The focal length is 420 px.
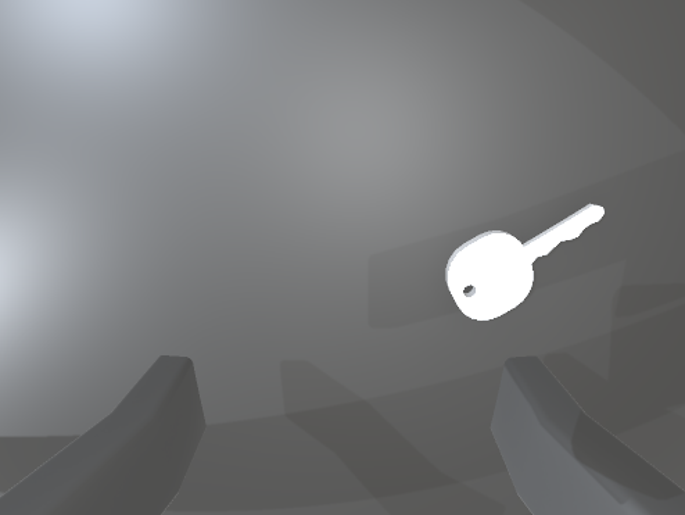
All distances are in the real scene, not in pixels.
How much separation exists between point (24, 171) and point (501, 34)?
15.4 cm

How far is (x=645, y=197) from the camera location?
0.373 feet

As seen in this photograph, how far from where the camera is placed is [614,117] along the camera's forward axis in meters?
0.106

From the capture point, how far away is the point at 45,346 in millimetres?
132

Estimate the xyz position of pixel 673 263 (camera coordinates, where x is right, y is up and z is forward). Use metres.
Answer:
(0.120, -0.002, 0.121)

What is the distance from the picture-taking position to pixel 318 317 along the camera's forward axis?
12.7 centimetres

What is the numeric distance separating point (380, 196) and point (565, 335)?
0.080 m

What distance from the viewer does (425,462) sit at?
147mm

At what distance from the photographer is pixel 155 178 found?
0.113m

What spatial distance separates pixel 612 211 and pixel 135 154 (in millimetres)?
147

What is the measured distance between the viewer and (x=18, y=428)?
0.487ft

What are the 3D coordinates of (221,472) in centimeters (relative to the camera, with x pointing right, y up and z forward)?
(-4.9, -8.6, 15.0)

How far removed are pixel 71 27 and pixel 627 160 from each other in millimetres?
177

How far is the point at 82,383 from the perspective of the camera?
0.451 feet

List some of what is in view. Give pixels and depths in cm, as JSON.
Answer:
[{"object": "key", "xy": [505, 265], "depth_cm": 11.8}]
